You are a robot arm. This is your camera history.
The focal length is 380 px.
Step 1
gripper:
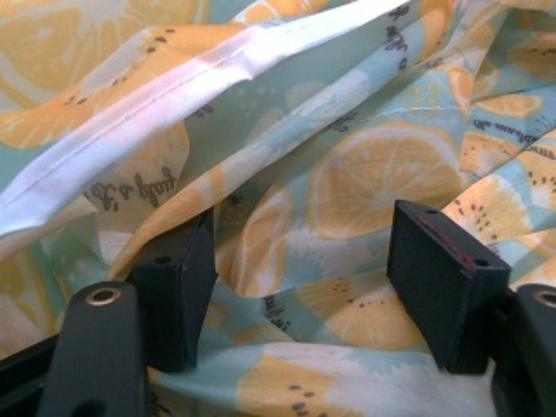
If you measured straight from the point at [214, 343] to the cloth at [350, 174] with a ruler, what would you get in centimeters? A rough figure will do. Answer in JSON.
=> {"value_cm": 6}
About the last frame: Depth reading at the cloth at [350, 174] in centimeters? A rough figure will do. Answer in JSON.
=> {"value_cm": 11}
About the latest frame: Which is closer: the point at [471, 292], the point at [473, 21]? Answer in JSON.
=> {"value": "point at [471, 292]"}
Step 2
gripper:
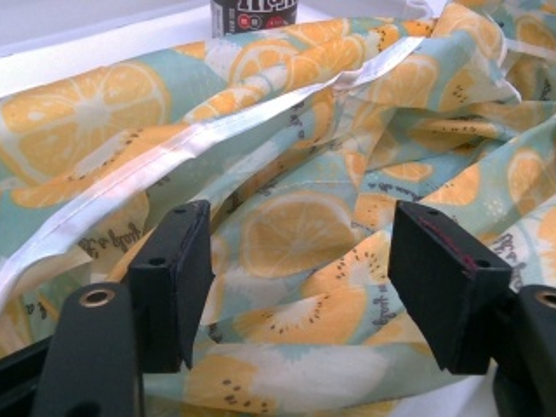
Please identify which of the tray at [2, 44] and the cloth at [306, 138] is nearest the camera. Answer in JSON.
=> {"value": "cloth"}
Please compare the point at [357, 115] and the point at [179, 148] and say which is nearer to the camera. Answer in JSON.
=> {"value": "point at [179, 148]"}
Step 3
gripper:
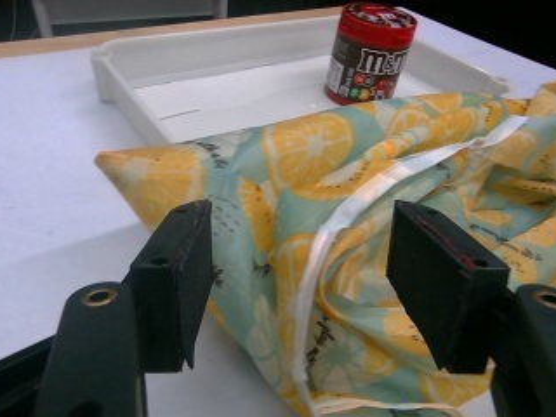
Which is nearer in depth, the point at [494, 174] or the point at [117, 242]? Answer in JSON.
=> {"value": "point at [117, 242]"}
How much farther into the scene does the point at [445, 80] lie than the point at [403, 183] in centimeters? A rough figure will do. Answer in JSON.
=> {"value_cm": 23}
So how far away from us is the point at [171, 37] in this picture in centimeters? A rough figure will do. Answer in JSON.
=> {"value_cm": 33}
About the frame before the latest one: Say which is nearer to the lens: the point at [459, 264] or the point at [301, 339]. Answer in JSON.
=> {"value": "point at [459, 264]"}
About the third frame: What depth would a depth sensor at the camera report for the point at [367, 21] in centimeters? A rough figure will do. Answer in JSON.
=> {"value_cm": 30}
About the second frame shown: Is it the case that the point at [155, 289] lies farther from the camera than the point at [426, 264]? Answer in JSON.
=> {"value": false}
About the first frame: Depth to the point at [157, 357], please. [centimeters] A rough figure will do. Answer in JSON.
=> {"value_cm": 7}
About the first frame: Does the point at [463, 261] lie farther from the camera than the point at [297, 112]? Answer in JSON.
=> {"value": false}
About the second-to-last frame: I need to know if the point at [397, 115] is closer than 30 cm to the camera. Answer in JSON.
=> {"value": true}
